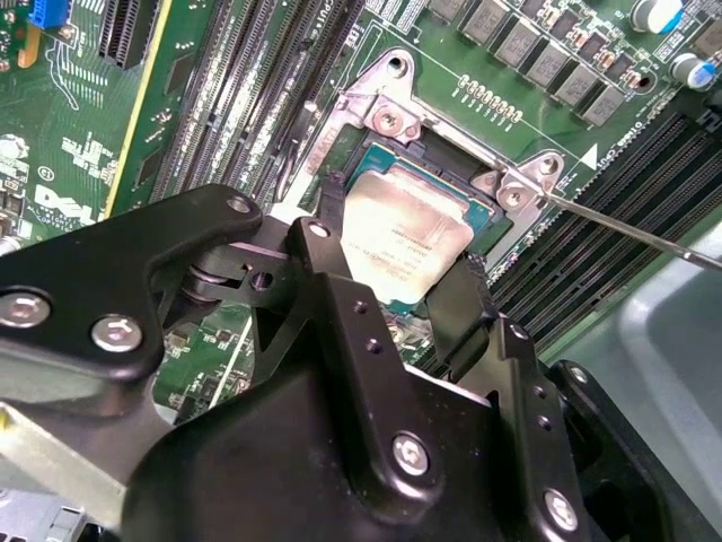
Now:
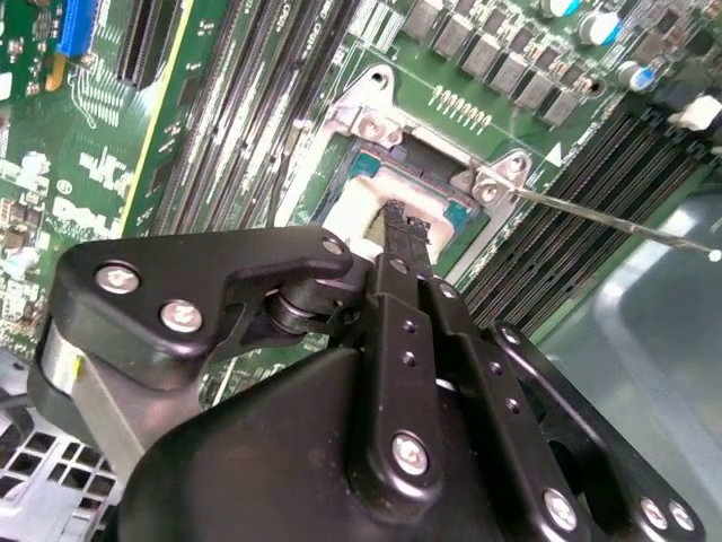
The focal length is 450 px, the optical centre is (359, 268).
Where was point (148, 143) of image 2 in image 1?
[132, 132]
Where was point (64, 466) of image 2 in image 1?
hidden
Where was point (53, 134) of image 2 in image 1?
[31, 116]
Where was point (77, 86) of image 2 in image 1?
[56, 62]
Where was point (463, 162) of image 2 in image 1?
[487, 162]
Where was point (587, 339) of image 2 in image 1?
[609, 356]
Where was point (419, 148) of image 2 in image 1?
[439, 144]
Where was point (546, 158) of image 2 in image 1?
[581, 160]
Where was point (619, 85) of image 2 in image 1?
[673, 80]
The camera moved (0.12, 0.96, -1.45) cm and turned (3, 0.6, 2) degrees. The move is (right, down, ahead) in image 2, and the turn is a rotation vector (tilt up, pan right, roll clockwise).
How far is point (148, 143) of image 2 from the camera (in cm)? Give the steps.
Match in image 1: (132, 132)
Lens distortion: small
Without the rotation = (132, 132) rotated by (-3, -0.6, -2) degrees = (125, 165)
Disparity in x = 125 - 148 = -23 px
Pixels from centre = 125 - 359 = -234 px
Depth = (focal length * move right - pixels from centre * move ahead) / disparity = (450 * 0.12 - (-234) * (-1.45)) / (-23) = (54 - 339.3) / (-23) = -285.3 / (-23) = 12.4 cm
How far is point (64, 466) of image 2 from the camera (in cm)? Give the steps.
Match in image 1: hidden, so can't triangulate
Depth by eye ≈ 24.2 cm
